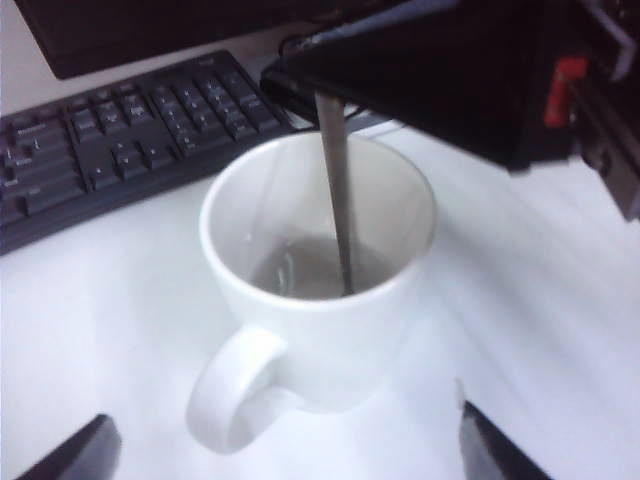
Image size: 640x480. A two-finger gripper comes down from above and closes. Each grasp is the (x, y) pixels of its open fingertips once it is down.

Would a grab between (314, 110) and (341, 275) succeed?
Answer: No

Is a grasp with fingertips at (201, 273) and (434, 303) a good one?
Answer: Yes

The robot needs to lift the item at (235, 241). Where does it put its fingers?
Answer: [[200, 280], [436, 296]]

